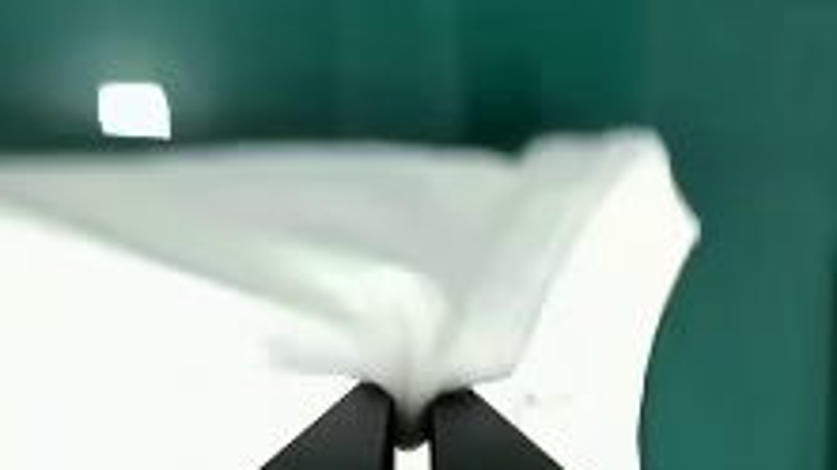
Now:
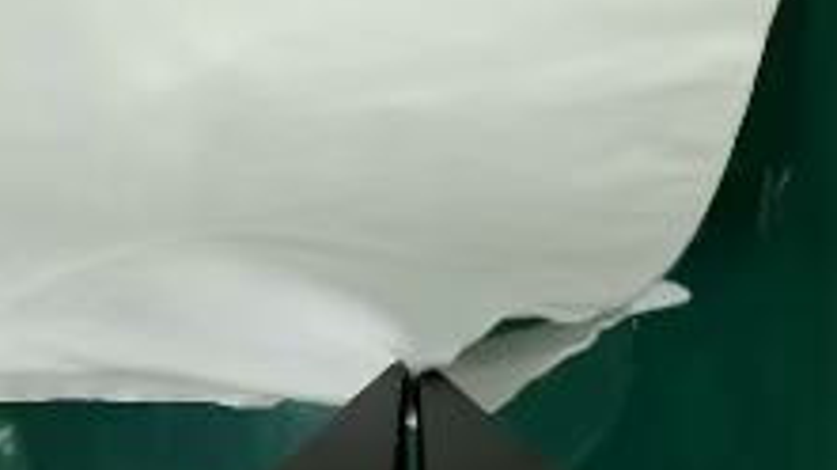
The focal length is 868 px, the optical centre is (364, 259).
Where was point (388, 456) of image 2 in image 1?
on the gripper
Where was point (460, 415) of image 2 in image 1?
on the gripper
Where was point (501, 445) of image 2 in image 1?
on the gripper
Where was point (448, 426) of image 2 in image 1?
on the gripper
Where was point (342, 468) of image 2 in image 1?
on the gripper
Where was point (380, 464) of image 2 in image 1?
on the gripper
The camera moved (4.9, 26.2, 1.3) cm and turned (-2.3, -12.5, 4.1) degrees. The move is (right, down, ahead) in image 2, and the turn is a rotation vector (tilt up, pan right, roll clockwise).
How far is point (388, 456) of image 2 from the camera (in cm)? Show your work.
In image 1: it moves with the camera, so can't triangulate
Depth by eye ≈ 12.5 cm
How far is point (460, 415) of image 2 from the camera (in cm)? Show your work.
In image 1: it moves with the camera, so can't triangulate
Depth by eye ≈ 14.2 cm
